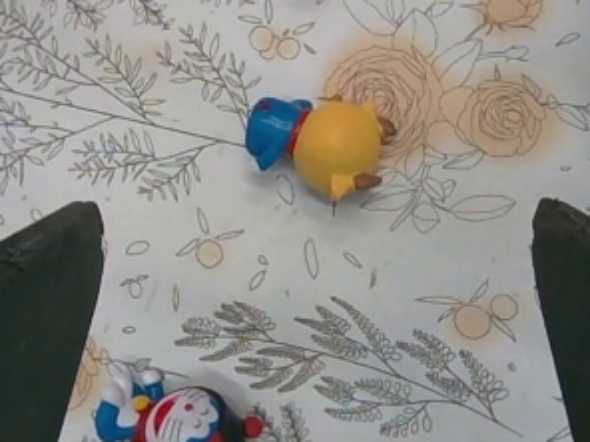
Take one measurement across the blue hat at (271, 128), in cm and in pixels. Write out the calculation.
True size ≈ 1.5 cm
Edges: (250, 116), (292, 140)
Size in pixels = √((292 − 250)² + (140 − 116)²) = 48 px
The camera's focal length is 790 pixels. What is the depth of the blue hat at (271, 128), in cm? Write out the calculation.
Distance = focal length × true size / size in pixels = 790 × 1.5 / 48 = 24.7 cm
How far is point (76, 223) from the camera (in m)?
0.132
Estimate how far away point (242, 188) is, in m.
0.268
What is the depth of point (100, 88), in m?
0.283
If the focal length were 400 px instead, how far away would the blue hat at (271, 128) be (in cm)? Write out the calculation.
Distance = focal length × true size / size in pixels = 400 × 1.5 / 48 = 12.5 cm
